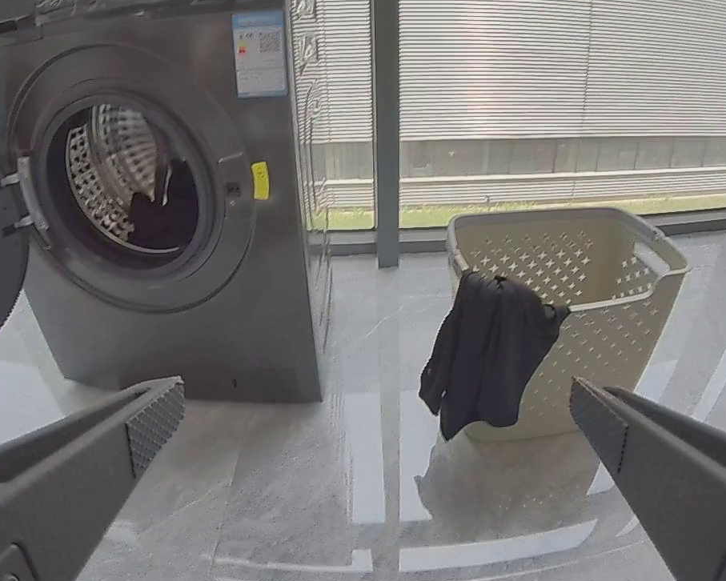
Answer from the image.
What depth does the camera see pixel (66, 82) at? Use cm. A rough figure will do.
~48 cm

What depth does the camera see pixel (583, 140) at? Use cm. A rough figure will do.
~117 cm

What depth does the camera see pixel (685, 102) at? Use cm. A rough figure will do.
~108 cm

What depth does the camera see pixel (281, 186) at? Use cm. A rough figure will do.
~57 cm

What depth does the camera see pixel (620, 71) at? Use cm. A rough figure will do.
~102 cm

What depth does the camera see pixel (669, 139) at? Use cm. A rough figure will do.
~116 cm

